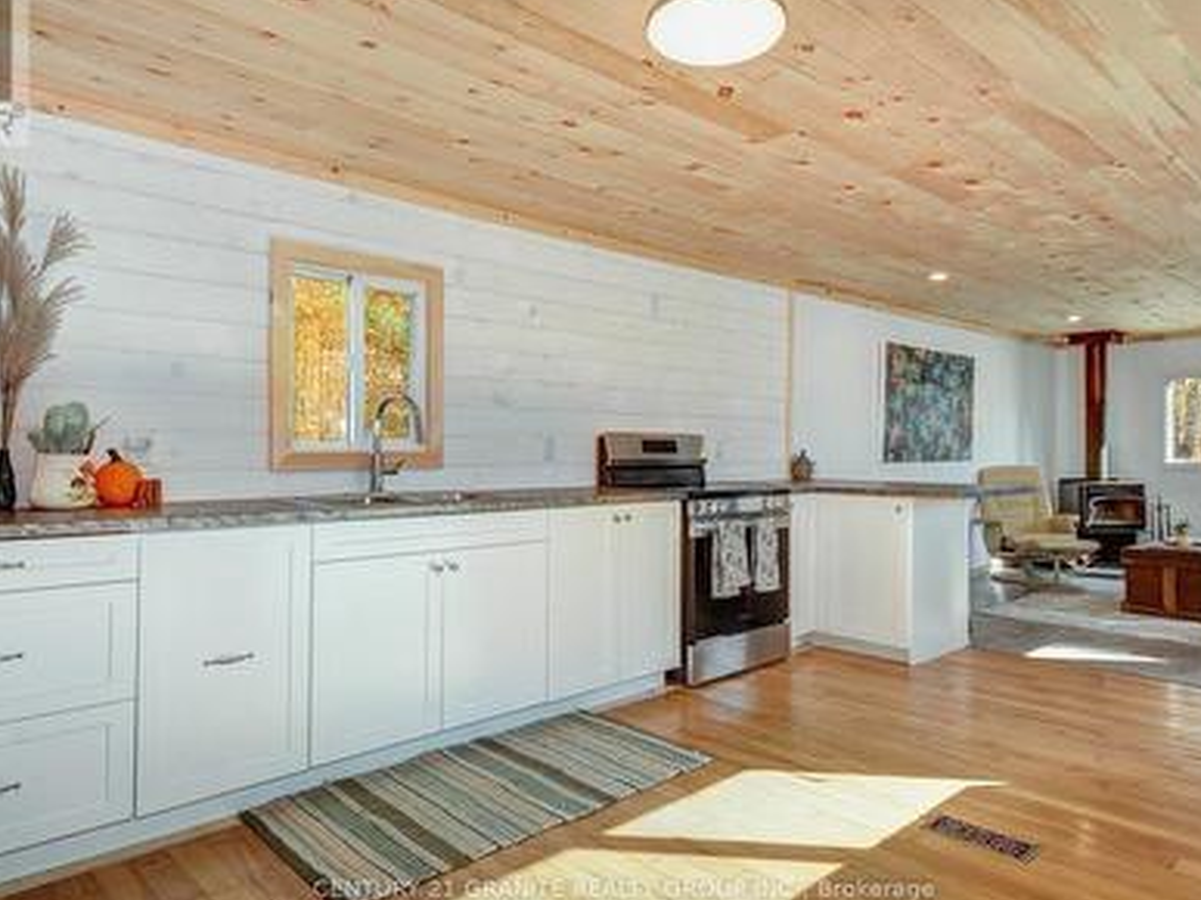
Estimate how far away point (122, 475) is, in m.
2.70
